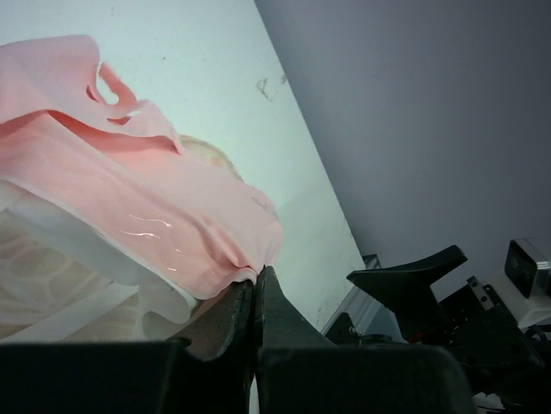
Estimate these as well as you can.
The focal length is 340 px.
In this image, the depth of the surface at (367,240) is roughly 80.3 cm.
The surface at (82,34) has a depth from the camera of 39.4 cm.
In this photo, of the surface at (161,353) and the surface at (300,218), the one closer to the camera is the surface at (161,353).
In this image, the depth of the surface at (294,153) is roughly 65.2 cm.
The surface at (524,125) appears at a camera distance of 55.3 cm.
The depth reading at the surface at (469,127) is 59.8 cm.
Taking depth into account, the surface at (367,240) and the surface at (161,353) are 80.3 cm apart.
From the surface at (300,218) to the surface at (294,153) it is 12.8 cm.
